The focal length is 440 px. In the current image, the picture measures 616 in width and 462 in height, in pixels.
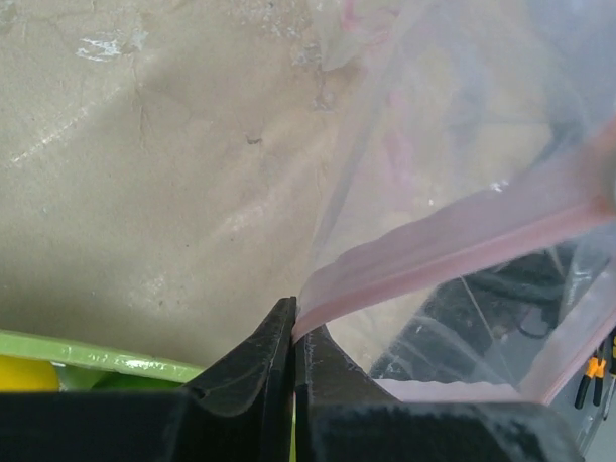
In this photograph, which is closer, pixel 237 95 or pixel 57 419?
pixel 57 419

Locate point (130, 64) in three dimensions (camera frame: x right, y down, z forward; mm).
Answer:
(-112, -105, 278)

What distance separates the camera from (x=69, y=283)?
269 mm

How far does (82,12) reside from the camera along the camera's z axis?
0.850ft

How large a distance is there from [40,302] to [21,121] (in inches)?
4.11

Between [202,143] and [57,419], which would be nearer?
[57,419]

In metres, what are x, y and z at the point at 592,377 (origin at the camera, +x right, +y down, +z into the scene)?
(0.522, 0.269, 0.773)

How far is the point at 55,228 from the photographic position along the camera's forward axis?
26.2 cm

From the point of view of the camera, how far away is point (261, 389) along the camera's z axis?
0.260 ft

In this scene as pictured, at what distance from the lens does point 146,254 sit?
0.970 ft

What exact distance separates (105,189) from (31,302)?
0.079 meters

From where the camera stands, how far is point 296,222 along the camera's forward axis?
0.368 meters

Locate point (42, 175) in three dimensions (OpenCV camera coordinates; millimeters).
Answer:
(-154, -32, 255)

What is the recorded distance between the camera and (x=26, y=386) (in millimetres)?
192

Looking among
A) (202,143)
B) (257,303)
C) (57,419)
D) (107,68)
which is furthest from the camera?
(257,303)

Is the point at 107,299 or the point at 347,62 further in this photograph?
the point at 347,62

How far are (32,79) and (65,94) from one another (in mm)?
17

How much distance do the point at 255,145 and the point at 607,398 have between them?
0.918 metres

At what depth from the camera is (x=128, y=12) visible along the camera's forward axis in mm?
274

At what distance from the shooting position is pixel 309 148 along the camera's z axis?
1.203 ft

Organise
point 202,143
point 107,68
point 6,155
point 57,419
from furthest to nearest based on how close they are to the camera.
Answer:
point 202,143
point 107,68
point 6,155
point 57,419

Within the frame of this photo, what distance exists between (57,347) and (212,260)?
0.138 metres

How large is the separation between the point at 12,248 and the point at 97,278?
0.161 ft
